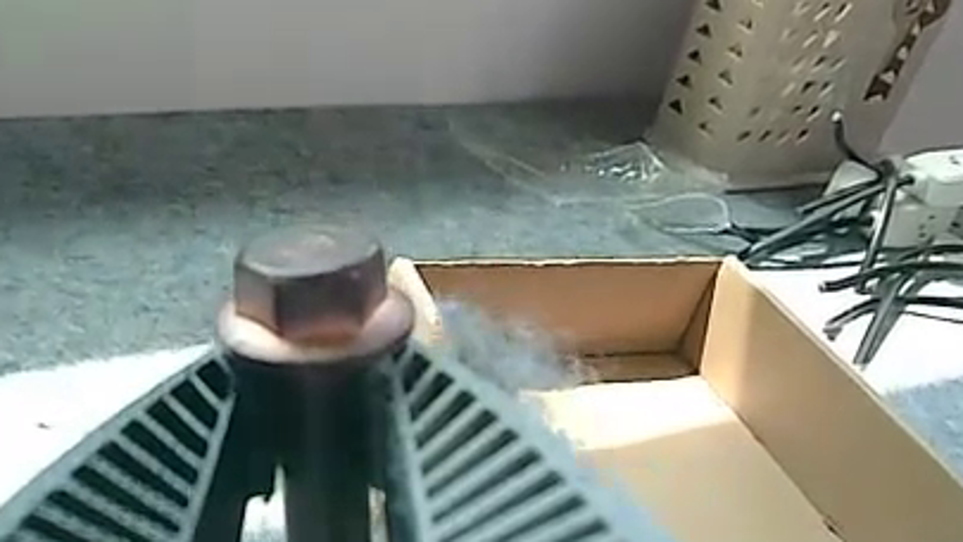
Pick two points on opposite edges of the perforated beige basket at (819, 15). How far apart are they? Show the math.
Actual span ≈ 12.4 cm
Edges: (696, 2), (911, 79)
Apparent span = √((911 − 696)² + (79 − 2)²) = 228 px
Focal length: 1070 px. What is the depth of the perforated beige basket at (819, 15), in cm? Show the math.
Depth = focal length × actual span ÷ apparent span = 1070 × 12.4 ÷ 228 = 58.2 cm
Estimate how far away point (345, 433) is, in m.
0.120
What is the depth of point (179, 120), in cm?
53.5
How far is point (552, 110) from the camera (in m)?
0.650
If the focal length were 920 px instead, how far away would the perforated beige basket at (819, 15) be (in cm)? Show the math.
Depth = focal length × actual span ÷ apparent span = 920 × 12.4 ÷ 228 = 50.0 cm
